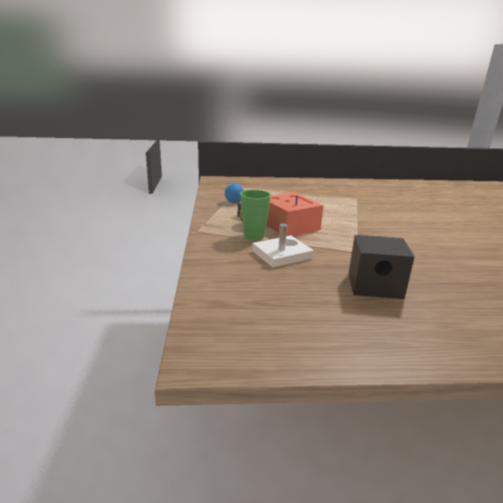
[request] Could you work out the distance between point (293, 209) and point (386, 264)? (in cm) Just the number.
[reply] 27.5
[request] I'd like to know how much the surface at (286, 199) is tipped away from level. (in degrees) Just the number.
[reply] 1
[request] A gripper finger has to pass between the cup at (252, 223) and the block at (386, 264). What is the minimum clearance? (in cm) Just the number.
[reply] 21.4
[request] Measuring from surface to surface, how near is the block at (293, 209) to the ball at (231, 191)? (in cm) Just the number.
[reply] 12.6
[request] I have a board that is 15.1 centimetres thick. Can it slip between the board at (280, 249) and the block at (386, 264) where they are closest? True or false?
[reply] false
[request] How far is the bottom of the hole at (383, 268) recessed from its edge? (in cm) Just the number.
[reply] 4.0
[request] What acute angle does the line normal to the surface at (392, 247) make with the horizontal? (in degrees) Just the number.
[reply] 90
